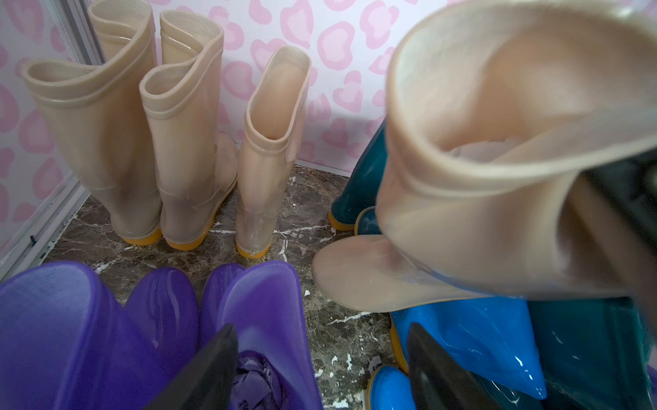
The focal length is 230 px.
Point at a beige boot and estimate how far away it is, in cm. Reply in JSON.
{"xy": [268, 192], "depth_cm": 24.4}
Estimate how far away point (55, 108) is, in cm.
15.5
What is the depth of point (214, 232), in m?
0.41
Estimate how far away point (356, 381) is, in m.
0.35
